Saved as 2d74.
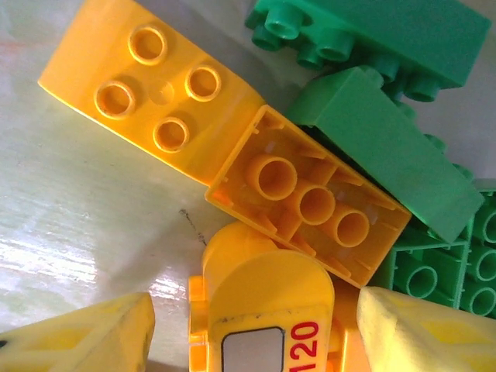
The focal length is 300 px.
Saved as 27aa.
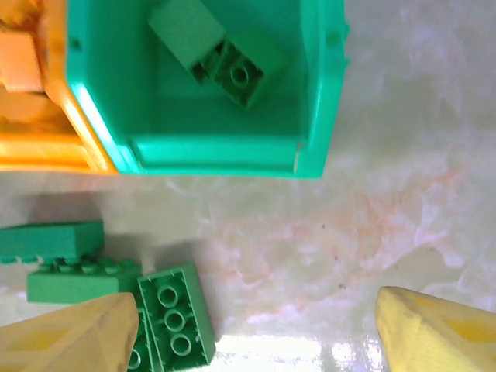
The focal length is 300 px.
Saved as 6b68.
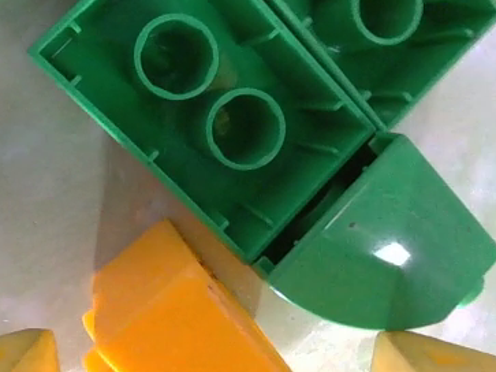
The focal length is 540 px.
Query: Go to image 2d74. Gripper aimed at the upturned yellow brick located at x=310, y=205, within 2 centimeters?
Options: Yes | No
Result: No
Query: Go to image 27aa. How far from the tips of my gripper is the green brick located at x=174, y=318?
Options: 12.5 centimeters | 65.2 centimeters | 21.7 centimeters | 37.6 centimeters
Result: 12.5 centimeters
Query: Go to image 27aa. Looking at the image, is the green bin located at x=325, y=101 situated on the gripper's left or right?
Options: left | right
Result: right
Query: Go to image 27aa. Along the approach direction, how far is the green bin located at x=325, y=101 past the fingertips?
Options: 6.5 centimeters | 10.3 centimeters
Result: 6.5 centimeters
